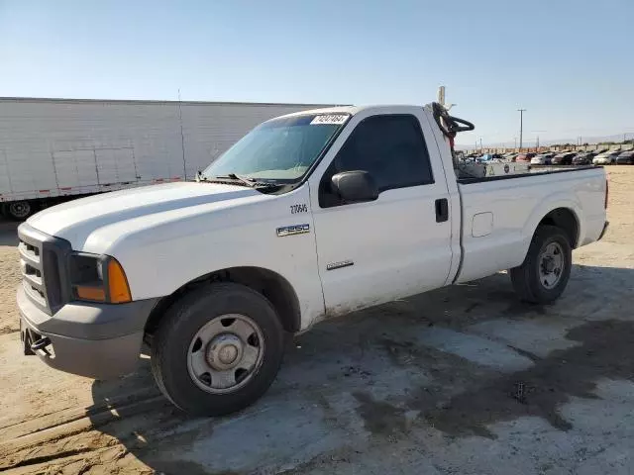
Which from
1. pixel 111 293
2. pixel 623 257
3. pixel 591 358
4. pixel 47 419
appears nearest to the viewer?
pixel 111 293

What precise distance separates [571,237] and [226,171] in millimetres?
4016

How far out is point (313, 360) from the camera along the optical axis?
14.1 ft

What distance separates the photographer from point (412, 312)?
216 inches

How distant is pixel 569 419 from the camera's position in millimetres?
3217

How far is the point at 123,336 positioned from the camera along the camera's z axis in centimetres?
289

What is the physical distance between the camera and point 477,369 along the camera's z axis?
3.98 metres

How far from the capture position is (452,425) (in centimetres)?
318

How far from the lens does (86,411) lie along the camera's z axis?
11.6 feet

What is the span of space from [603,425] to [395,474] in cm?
142

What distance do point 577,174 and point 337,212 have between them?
341cm

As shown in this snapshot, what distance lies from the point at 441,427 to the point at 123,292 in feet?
6.82

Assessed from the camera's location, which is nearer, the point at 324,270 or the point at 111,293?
the point at 111,293

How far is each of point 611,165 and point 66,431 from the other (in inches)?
1820

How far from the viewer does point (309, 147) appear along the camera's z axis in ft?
12.9

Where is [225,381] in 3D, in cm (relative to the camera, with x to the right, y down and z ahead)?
(-61, 96, 336)

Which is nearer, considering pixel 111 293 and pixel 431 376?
pixel 111 293

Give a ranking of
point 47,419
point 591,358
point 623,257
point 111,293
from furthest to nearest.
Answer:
point 623,257
point 591,358
point 47,419
point 111,293

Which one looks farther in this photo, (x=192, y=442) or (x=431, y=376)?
(x=431, y=376)

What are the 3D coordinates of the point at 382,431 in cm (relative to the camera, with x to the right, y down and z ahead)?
(41, 120, 312)

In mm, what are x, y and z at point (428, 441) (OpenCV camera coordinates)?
(660, 1211, 3002)

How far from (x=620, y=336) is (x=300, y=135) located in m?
3.41

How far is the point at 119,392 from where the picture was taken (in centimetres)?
380
